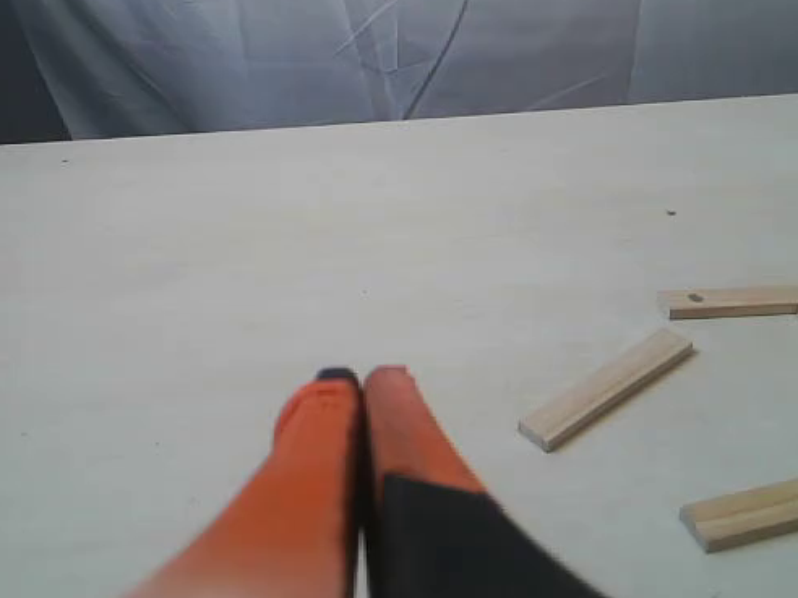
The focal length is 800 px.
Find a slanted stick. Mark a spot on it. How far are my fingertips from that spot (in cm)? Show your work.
Where the fingertips would meet: pixel (366, 424), depth ≈ 12.0 cm
Slanted stick: pixel (607, 389), depth ≈ 38.7 cm
Forward = object depth − fingertip depth = 38.7 − 12.0 = 26.7 cm
Right of the fingertips ≈ 12.0 cm
Down from the fingertips ≈ 5.4 cm
Straight-line distance = √(forward² + right² + down²) = √(26.7² + 12.0² + 5.4²) = 29.8 cm
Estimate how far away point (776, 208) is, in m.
0.544
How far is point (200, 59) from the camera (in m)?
0.827
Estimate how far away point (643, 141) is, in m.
0.643
